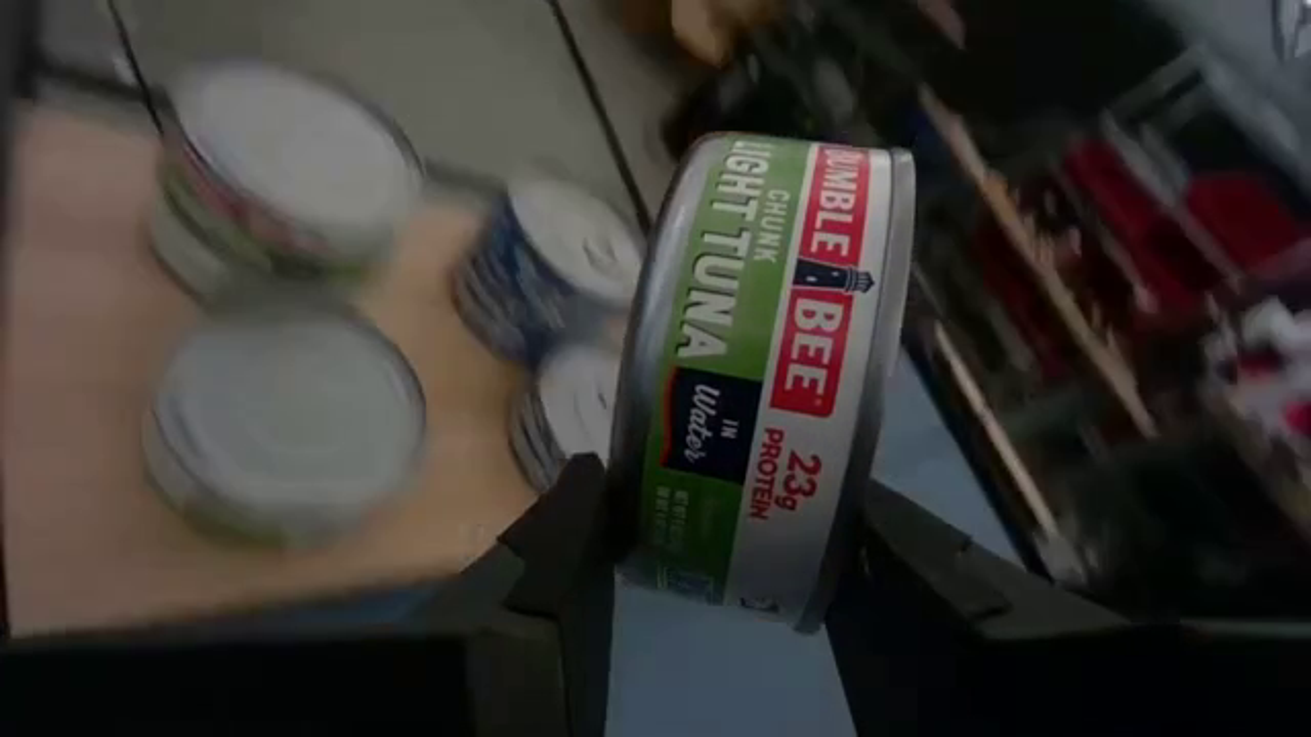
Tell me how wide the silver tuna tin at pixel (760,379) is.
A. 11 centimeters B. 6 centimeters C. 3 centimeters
C

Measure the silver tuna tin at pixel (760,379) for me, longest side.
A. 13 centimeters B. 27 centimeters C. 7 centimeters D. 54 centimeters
C

